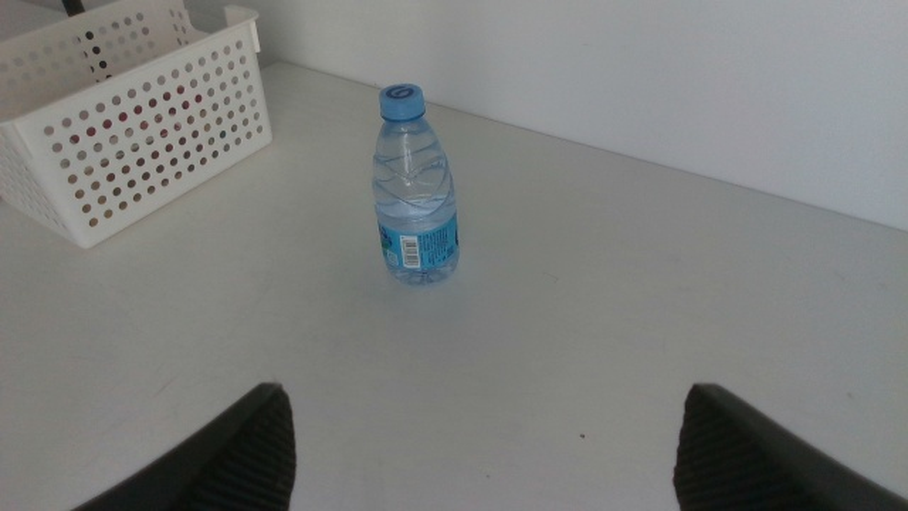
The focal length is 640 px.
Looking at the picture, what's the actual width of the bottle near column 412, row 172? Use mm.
60 millimetres
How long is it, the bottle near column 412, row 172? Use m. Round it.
0.16 metres
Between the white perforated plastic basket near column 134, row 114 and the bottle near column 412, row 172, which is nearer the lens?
The bottle
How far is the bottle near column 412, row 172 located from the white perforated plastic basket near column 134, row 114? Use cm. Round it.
29 centimetres
